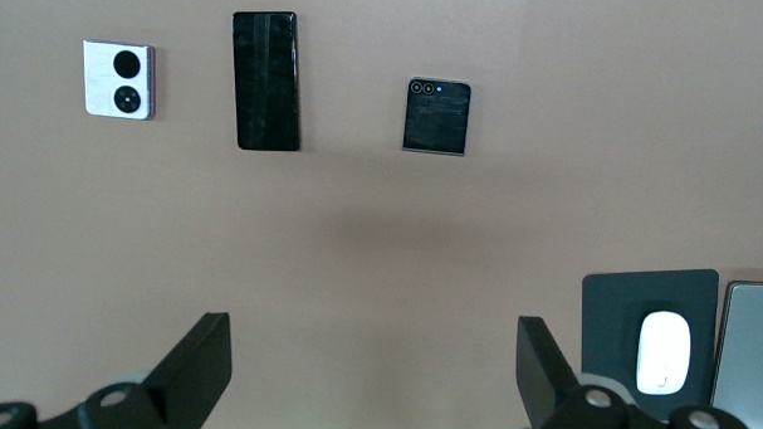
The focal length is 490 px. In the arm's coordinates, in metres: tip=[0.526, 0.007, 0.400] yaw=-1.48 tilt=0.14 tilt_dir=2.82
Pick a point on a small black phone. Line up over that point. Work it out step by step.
Small black phone: pixel (436, 116)
Going straight down, the gripper lands at: (416, 121)
Offset right in the picture ≈ 0.024 m
Offset up in the picture ≈ 0.006 m
Picture right, in the arm's axes = (cos(yaw), sin(yaw)) = (cos(-1.48), sin(-1.48)) = (0.091, -0.996)
Picture up, in the arm's axes = (-sin(yaw), cos(yaw)) = (0.996, 0.091)
Move = offset right * picture right + offset up * picture up = 0.024 * (0.091, -0.996) + 0.006 * (0.996, 0.091) = (0.008, -0.023) m
New position = tip + move = (0.526, 0.007) + (0.008, -0.023) = (0.534, -0.016) m
Length of the move = sqrt(0.008^2 + (-0.023)^2) = 0.024 m
Already lined up (within 0.02 m)? 0.024 >= 0.02, so no
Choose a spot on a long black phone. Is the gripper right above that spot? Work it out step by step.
Long black phone: pixel (264, 81)
Going straight down, the gripper lands at: (416, 121)
Offset right in the picture ≈ -0.171 m
Offset up in the picture ≈ 0.050 m
Picture right, in the arm's axes = (cos(yaw), sin(yaw)) = (cos(-1.48), sin(-1.48)) = (0.091, -0.996)
Picture up, in the arm's axes = (-sin(yaw), cos(yaw)) = (0.996, 0.091)
Move = offset right * picture right + offset up * picture up = -0.171 * (0.091, -0.996) + 0.050 * (0.996, 0.091) = (0.034, 0.175) m
New position = tip + move = (0.526, 0.007) + (0.034, 0.175) = (0.560, 0.182) m
Length of the move = sqrt(0.034^2 + 0.175^2) = 0.178 m
Lined up (within 0.02 m)? 0.178 >= 0.02, so no
